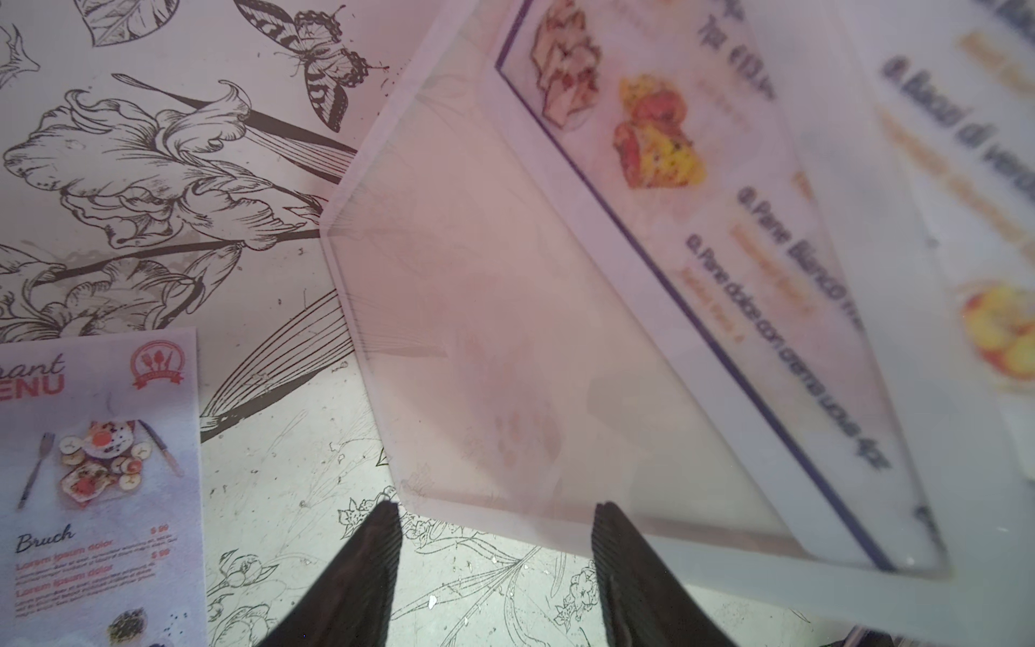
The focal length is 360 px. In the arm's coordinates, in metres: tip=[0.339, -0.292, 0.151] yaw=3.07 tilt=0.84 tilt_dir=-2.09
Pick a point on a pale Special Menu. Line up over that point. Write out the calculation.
Pale Special Menu: pixel (102, 571)
Going straight down, the gripper lands at: (410, 474)
Error right in the image ≈ -0.125 m
Error up in the image ≈ -0.034 m
Image right, in the arm's axes = (cos(yaw), sin(yaw)) = (cos(3.07), sin(3.07)) = (-0.997, 0.072)
Image up, in the arm's axes = (-sin(yaw), cos(yaw)) = (-0.072, -0.997)
Move = error right × image right + error up × image up = -0.125 × (-0.997, 0.072) + (-0.034) × (-0.072, -0.997) = (0.127, 0.025) m
New position = tip + move = (0.339, -0.292) + (0.127, 0.025) = (0.466, -0.267) m
Length of the move = √(0.127² + 0.025²) = 0.129 m
Already lined up (within 0.02 m)? 0.129 ≥ 0.02, so no
